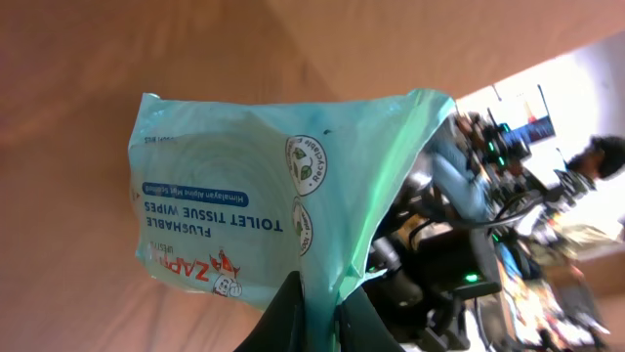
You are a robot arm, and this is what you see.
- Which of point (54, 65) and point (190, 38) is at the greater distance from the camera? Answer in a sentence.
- Point (190, 38) is deeper.
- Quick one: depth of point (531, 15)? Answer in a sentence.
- The depth is 23.4 in.
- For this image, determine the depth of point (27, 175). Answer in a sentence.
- The depth is 10.9 in.
